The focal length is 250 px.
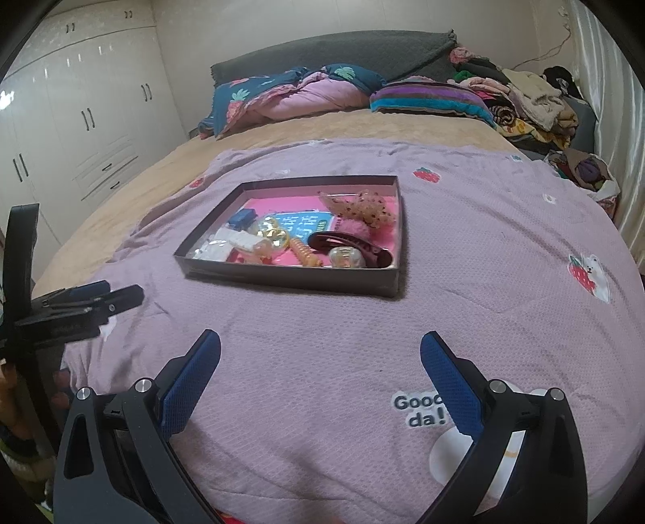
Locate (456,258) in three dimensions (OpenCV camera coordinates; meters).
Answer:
(0.166, -0.007, 0.270)

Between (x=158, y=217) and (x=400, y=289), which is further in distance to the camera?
(x=158, y=217)

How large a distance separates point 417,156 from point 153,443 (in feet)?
2.058

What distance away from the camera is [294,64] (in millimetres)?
1555

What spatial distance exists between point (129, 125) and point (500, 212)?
2.865m

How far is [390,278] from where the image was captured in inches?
9.42

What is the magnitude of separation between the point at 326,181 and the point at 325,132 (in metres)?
0.516

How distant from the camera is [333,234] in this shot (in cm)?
30.1

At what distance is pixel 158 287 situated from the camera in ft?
1.062

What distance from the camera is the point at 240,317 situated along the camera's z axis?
0.867 feet

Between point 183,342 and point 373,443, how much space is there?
22.9cm

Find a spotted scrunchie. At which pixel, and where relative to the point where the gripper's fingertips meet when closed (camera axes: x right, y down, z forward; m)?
[369, 208], offset (0.058, -0.104, 0.157)

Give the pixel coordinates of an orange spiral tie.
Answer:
(306, 256)

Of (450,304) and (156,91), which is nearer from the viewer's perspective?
(450,304)

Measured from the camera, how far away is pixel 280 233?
34.9 centimetres

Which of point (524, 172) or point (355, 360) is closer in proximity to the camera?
point (355, 360)

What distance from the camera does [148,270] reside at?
1.193 ft

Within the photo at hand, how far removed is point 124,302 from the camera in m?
0.150

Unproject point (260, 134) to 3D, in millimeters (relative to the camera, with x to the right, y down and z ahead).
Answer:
(-280, -611, 1028)

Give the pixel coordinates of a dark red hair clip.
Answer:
(351, 244)
